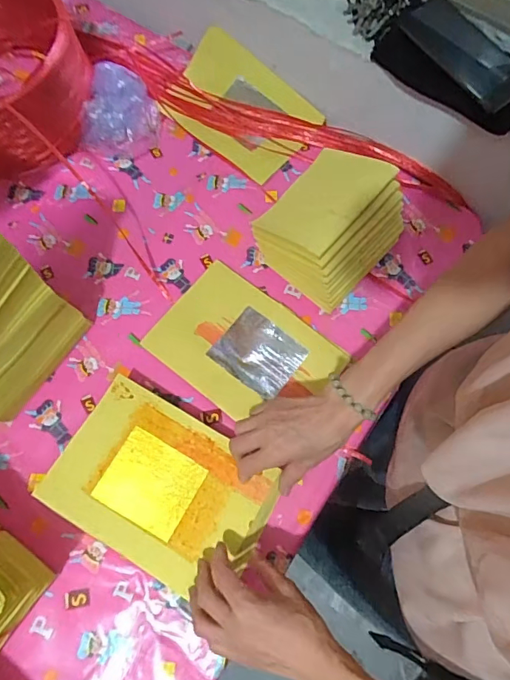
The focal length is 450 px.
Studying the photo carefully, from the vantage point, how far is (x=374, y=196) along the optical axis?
1.770 feet

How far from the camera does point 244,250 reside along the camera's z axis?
2.116ft

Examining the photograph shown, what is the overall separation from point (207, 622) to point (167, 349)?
315 millimetres

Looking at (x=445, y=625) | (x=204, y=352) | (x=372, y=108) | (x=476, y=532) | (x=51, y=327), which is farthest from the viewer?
(x=372, y=108)

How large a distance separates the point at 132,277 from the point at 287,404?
0.31 meters

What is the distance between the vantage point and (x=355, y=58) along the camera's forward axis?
1.952 ft

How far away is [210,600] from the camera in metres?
0.43

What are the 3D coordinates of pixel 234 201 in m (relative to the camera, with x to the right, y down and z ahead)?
(-0.031, -0.206, 0.669)

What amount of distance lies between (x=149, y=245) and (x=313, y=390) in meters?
0.31

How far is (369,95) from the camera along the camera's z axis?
2.085ft

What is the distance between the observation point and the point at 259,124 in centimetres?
70.3

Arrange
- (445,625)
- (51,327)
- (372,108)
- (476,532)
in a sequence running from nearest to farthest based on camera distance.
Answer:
(476,532) → (445,625) → (51,327) → (372,108)

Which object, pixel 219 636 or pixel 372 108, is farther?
pixel 372 108

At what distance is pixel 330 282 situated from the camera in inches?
21.73

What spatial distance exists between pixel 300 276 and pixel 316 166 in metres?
0.14

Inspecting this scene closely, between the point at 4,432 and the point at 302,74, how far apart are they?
25.75 inches

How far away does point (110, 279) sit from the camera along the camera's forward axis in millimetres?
638

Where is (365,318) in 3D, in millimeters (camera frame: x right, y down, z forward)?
(151, -29, 615)

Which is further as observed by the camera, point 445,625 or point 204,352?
point 204,352

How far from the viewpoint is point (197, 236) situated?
657 mm

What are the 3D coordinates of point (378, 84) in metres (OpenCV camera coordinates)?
(0.168, -0.346, 0.607)

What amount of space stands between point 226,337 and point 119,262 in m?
0.19

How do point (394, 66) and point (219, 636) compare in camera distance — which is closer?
point (219, 636)
